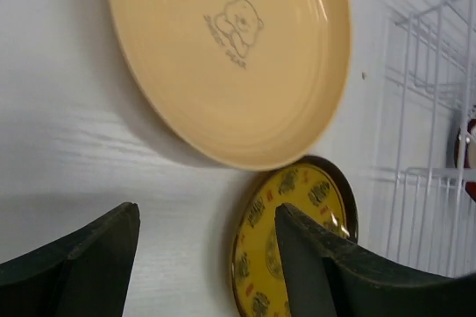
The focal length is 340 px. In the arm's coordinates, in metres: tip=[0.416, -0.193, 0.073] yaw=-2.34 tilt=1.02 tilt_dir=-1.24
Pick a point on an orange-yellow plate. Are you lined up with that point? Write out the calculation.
Orange-yellow plate: pixel (227, 45)
Going straight down, the gripper lands at: (143, 198)
Gap right in the picture ≈ 0.060 m
Gap up in the picture ≈ 0.100 m
Picture right, in the arm's axes = (cos(yaw), sin(yaw)) = (cos(-2.34), sin(-2.34)) = (-0.696, -0.718)
Picture up, in the arm's axes = (-sin(yaw), cos(yaw)) = (0.718, -0.696)
Move = gap right × picture right + gap up × picture up = 0.060 × (-0.696, -0.718) + 0.100 × (0.718, -0.696) = (0.030, -0.113) m
Target = tip + move = (0.416, -0.193) + (0.030, -0.113) = (0.446, -0.306) m
Length of the move = √(0.030² + (-0.113)²) = 0.117 m
Lined up (within 0.02 m)? 0.117 ≥ 0.02, so no
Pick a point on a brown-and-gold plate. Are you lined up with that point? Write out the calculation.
Brown-and-gold plate: pixel (260, 251)
Going straight down, the gripper lands at: (143, 198)
Gap right in the picture ≈ 0.095 m
Gap up in the picture ≈ -0.048 m
Picture right, in the arm's axes = (cos(yaw), sin(yaw)) = (cos(-2.34), sin(-2.34)) = (-0.696, -0.718)
Picture up, in the arm's axes = (-sin(yaw), cos(yaw)) = (0.718, -0.696)
Move = gap right × picture right + gap up × picture up = 0.095 × (-0.696, -0.718) + (-0.048) × (0.718, -0.696) = (-0.101, -0.035) m
Target = tip + move = (0.416, -0.193) + (-0.101, -0.035) = (0.315, -0.228) m
Length of the move = √((-0.101)² + (-0.035)²) = 0.107 m
Lined up (within 0.02 m)? 0.107 ≥ 0.02, so no
